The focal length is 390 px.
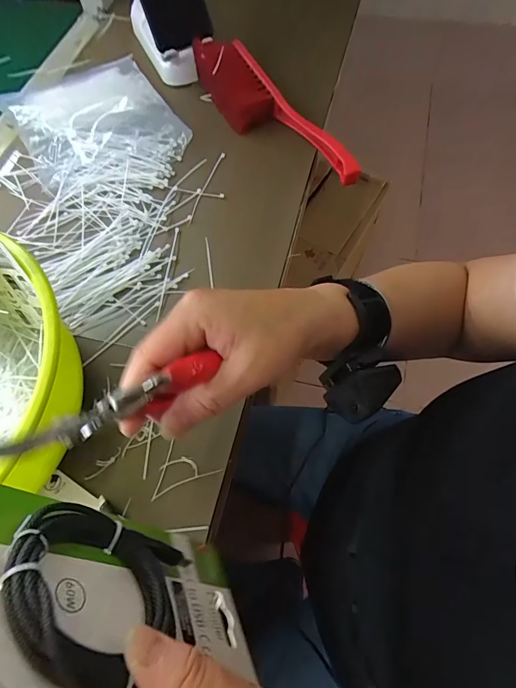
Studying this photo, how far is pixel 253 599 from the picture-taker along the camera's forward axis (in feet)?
2.369

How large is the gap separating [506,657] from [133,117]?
1.991ft

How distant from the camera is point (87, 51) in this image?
2.075 ft

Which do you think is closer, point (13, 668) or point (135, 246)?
point (13, 668)

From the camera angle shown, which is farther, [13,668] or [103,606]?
[103,606]

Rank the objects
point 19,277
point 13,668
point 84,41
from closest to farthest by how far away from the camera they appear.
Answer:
point 13,668
point 19,277
point 84,41

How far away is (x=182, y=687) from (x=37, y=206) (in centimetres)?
49.5

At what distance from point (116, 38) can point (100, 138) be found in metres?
0.275

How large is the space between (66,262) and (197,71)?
1.094 feet

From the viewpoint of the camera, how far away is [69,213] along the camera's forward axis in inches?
17.85

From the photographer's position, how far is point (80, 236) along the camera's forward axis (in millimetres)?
438

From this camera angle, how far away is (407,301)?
307 mm

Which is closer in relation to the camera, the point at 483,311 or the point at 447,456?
the point at 447,456

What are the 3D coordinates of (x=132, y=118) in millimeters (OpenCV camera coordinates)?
(-162, -291, 498)

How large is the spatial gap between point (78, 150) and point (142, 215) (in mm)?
134

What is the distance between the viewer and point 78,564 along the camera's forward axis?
0.181 meters

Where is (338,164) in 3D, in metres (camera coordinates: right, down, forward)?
(0.096, -0.216, 0.465)

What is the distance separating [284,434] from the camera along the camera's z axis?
22.92 inches

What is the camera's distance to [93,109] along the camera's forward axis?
1.598ft

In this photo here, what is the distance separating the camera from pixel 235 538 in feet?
3.119

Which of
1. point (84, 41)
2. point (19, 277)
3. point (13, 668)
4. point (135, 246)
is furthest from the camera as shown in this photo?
point (84, 41)

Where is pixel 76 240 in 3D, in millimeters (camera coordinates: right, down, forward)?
(-206, -117, 438)

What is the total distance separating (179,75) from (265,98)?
15.4 cm
